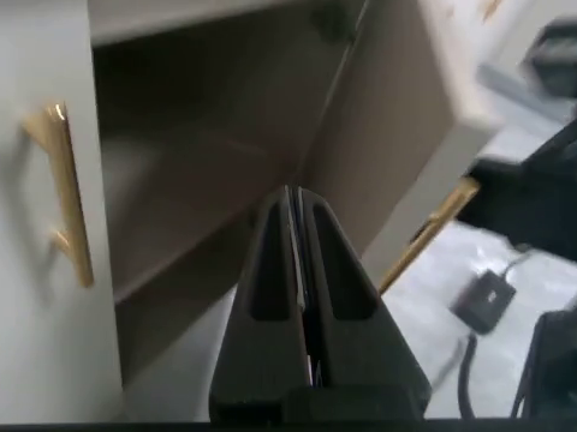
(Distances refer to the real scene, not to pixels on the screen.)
What's the spatial distance between the point at x=275, y=133 and the point at x=439, y=293? Reply in plain English. My estimate is 0.766 m.
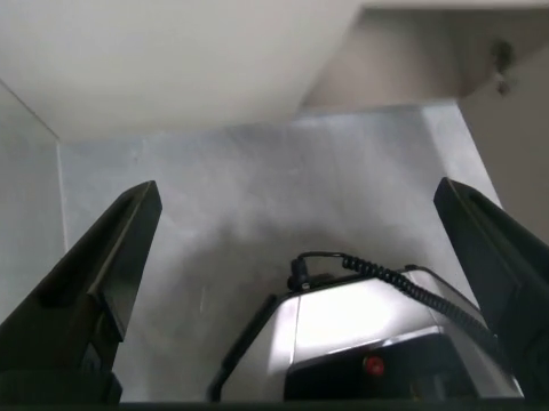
What's the spatial distance between the point at x=376, y=360 and the point at x=111, y=85? Reply in plain English. My estimate is 0.494 m.
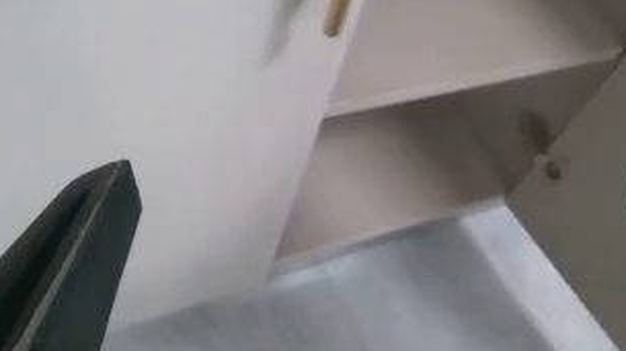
What's the spatial distance between the point at x=563, y=222 and the point at x=354, y=216? Reply in plain English. My estimate is 0.250 m.
